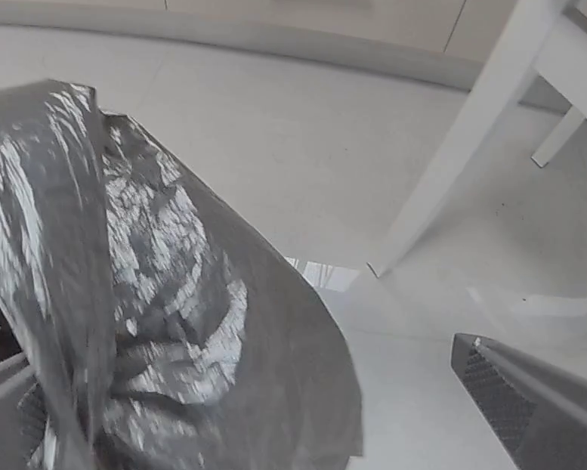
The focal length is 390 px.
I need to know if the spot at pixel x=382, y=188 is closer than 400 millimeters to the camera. no
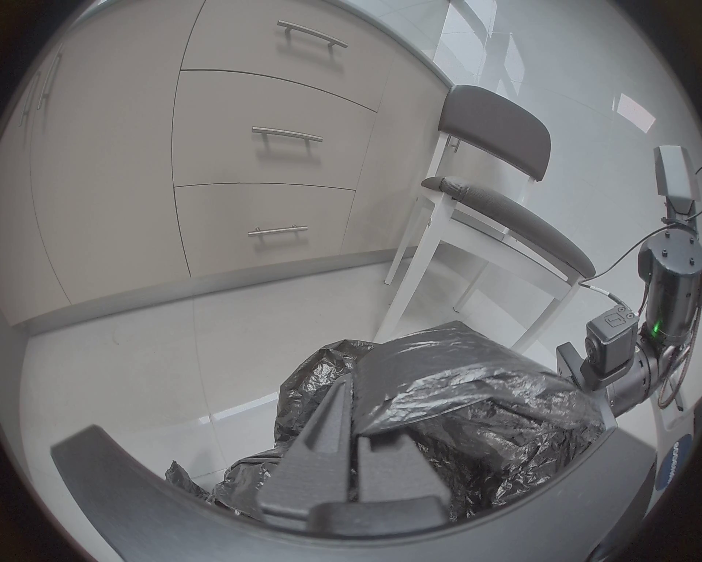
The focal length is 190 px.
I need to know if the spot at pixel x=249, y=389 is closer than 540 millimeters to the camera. yes
